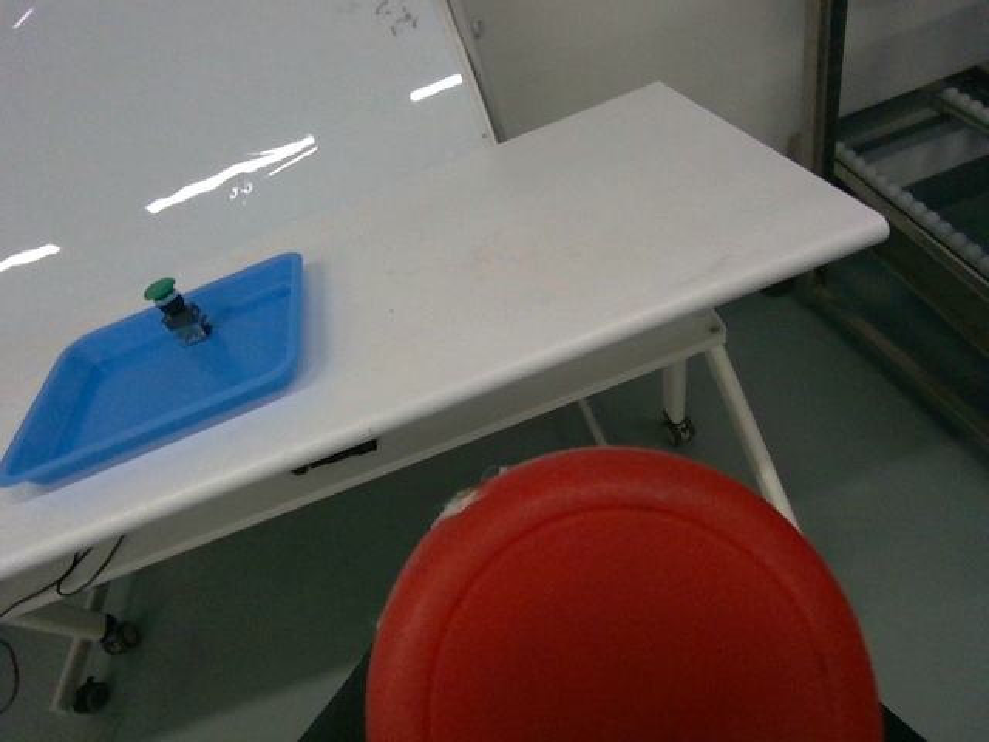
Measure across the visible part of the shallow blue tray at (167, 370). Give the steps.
True span ≈ 32.9 cm
Endpoints: (14, 436), (300, 313)
Span in the image = √((300 − 14)² + (436 − 313)²) = 311 px
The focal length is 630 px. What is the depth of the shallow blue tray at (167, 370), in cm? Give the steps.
Depth = focal length × true span ÷ span in the image = 630 × 32.9 ÷ 311 = 66.6 cm
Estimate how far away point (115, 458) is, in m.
0.605
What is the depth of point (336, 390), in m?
0.590
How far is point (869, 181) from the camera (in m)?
1.244
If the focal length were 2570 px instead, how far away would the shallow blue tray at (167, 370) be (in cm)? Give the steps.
Depth = focal length × true span ÷ span in the image = 2570 × 32.9 ÷ 311 = 271.9 cm
